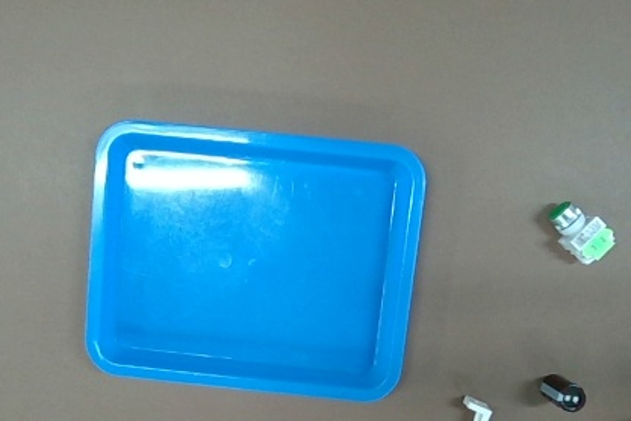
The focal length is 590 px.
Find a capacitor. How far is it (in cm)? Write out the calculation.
Position in the image: (562, 391)
Opposite edges: (543, 381), (583, 404)
Span in pixels = √((583 - 543)² + (404 - 381)²) = 46 px
Real span ≈ 4.5 cm
Depth = focal length · real span / span in pixels = 590 · 4.5 / 46 = 57.7 cm
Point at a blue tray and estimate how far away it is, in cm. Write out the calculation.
Position in the image: (253, 255)
Opposite edges: (91, 243), (412, 276)
Span in pixels = √((412 - 91)² + (276 - 243)²) = 323 px
Real span ≈ 33.0 cm
Depth = focal length · real span / span in pixels = 590 · 33.0 / 323 = 60.3 cm
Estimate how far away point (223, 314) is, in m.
0.63
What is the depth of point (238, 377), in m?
0.62
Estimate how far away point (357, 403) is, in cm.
64.4
